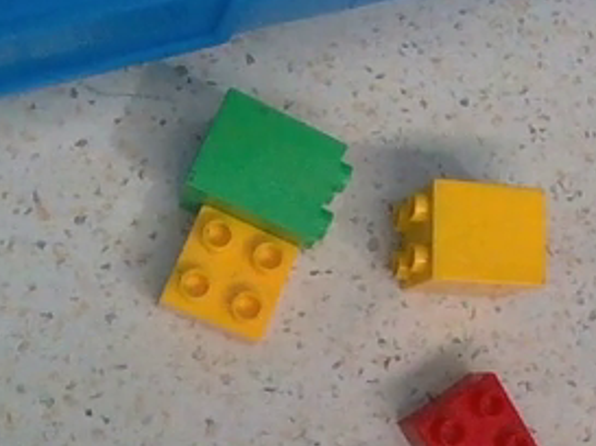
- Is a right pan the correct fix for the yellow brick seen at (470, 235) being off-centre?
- yes
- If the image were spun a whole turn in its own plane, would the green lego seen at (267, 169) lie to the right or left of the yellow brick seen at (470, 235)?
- left
